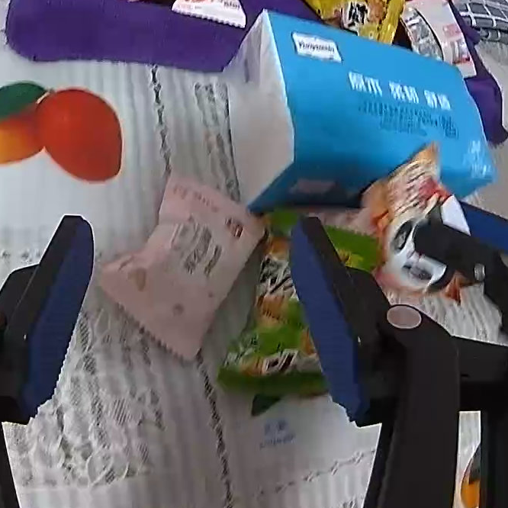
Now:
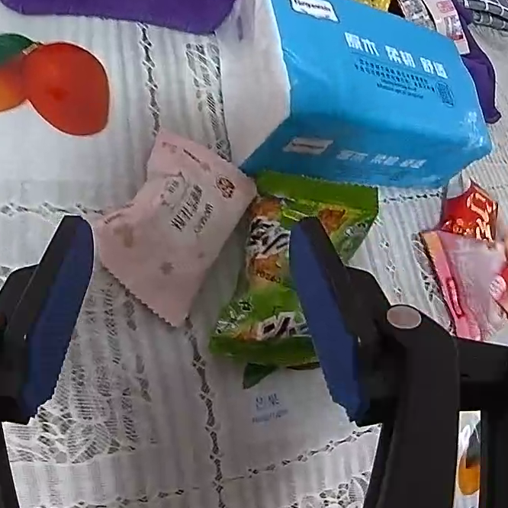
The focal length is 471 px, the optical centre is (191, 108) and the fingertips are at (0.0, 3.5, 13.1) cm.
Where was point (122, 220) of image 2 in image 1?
[135, 263]
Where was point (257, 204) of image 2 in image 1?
[266, 243]
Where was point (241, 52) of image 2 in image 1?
[248, 93]
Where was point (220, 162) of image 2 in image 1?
[229, 203]
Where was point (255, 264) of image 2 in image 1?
[262, 304]
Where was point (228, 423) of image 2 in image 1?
[237, 450]
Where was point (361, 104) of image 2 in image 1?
[365, 144]
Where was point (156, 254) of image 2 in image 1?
[168, 296]
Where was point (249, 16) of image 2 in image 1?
[255, 58]
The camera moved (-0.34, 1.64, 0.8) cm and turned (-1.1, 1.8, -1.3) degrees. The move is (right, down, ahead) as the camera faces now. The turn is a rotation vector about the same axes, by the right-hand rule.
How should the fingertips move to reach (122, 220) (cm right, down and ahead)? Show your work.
Match in image 1: (135, 263)
Lens distortion: too large to triangulate
Estimated depth ≈ 17.4 cm
Right of the camera = (x − centre x) × depth / focal length = (122 − 191) × 17.4 / 471 = -2.5 cm
Down from the camera = (y − centre y) × depth / focal length = (220 − 108) × 17.4 / 471 = 4.1 cm
From the fingertips = (right, down, depth) − fingertips = (-2.5, 4.1, 17.4) − (0.0, 3.5, 13.1) = (-2.5, 0.6, 4.3) cm
Between the fingers? no
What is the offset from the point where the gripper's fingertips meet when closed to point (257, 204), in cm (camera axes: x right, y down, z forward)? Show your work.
Match in image 1: (266, 243)
Lens distortion: too large to triangulate
Estimated depth ≈ 19.0 cm
Right of the camera = (x − centre x) × depth / focal length = (257 − 191) × 19.0 / 471 = 2.7 cm
Down from the camera = (y − centre y) × depth / focal length = (204 − 108) × 19.0 / 471 = 3.9 cm
From the fingertips = (right, down, depth) − fingertips = (2.7, 3.9, 19.0) − (0.0, 3.5, 13.1) = (2.7, 0.4, 5.9) cm
Between the fingers? no
